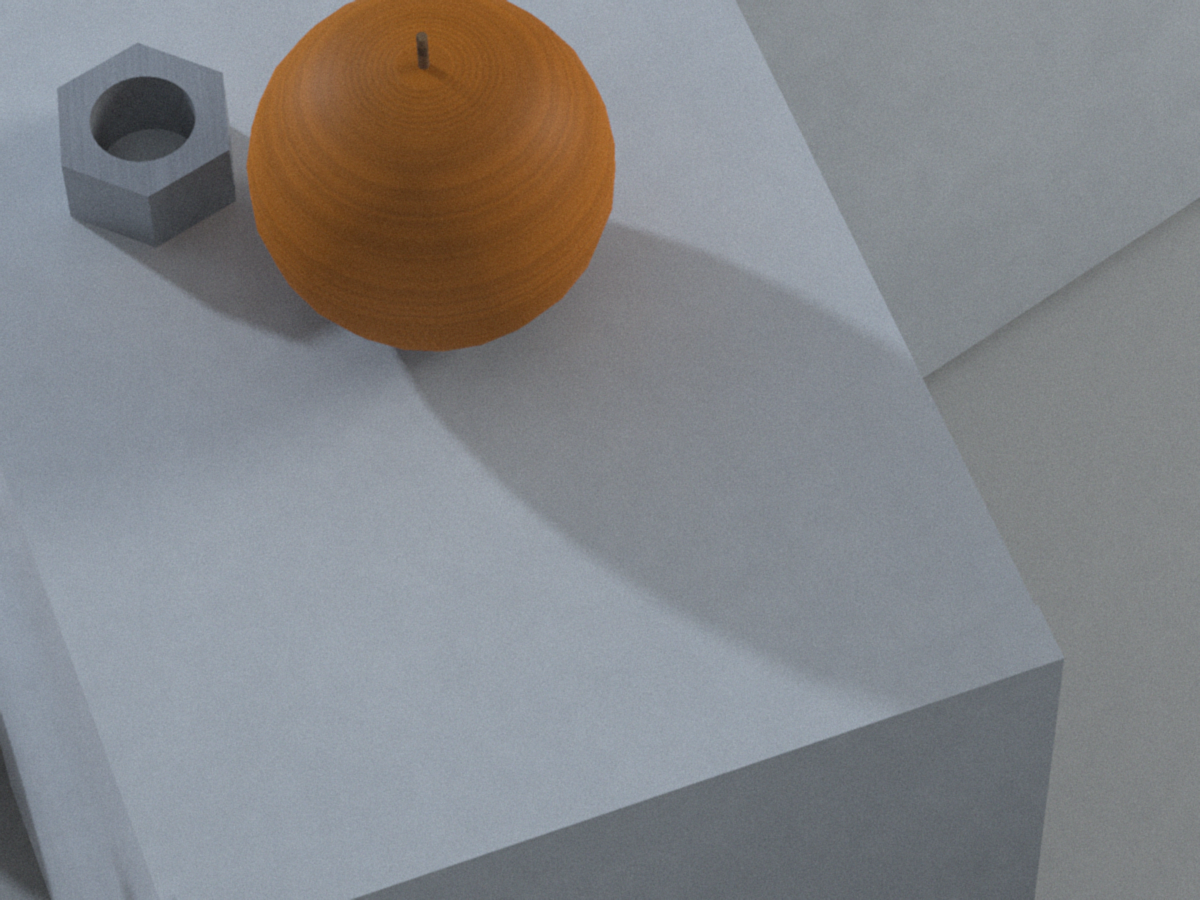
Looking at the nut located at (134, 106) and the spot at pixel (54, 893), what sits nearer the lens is the nut located at (134, 106).
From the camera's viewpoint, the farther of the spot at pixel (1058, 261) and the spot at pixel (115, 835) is the spot at pixel (1058, 261).
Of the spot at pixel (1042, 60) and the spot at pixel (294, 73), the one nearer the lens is the spot at pixel (294, 73).
